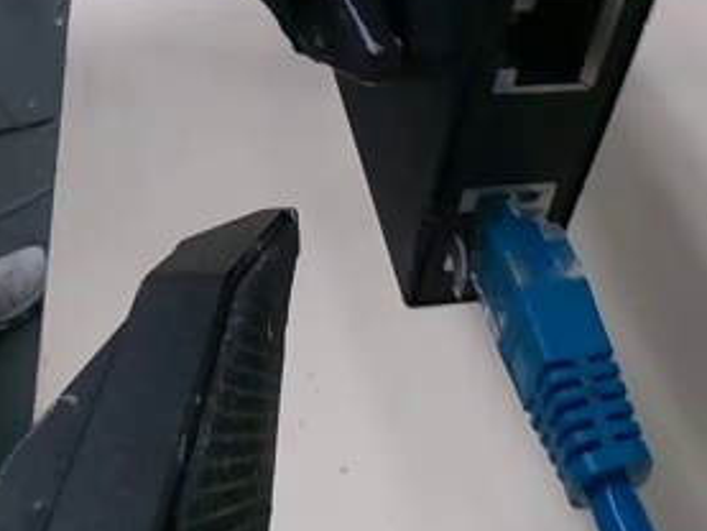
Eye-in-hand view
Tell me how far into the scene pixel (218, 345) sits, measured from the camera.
7.4 centimetres
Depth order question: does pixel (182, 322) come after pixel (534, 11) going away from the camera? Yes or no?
no
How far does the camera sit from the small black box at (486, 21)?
10.1 centimetres
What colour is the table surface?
White or off-white.
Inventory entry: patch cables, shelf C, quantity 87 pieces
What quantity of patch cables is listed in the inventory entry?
The entry lists 87 pieces.
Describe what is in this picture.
A blue network cable is at a port on a black device resting on a pale surface, with dark gripper fingers nearby and part of a shoe at the left edge.
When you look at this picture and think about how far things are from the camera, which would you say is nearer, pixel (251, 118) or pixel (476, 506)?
pixel (476, 506)
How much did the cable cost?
Can't tell from the photo.
